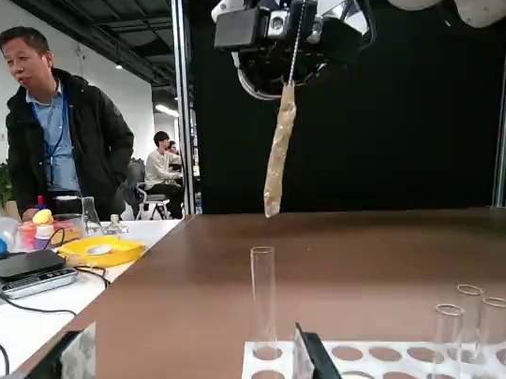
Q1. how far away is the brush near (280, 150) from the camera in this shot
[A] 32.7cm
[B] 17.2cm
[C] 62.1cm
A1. A

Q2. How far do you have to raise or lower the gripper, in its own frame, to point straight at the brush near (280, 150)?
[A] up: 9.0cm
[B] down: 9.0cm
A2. A

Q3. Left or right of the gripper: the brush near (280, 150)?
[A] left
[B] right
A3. B

